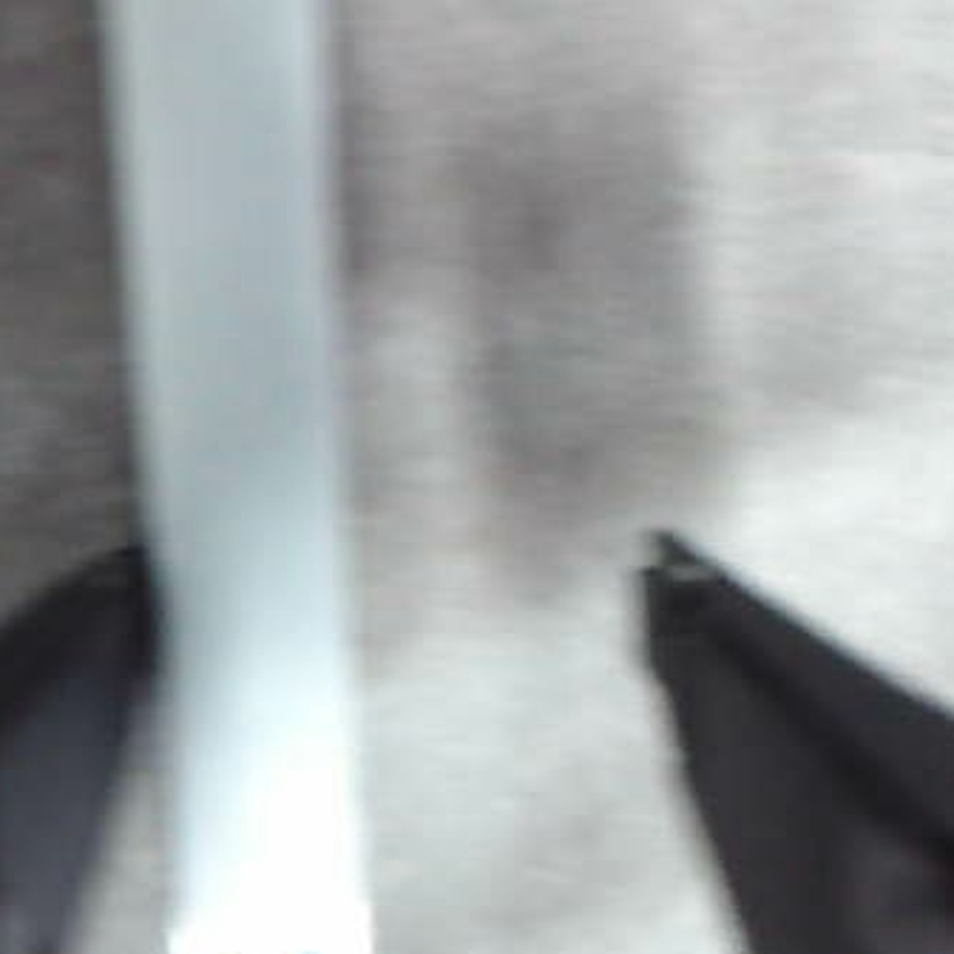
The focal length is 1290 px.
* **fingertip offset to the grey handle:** 1.7 centimeters to the left, 2.7 centimeters up, 0.2 centimeters back.
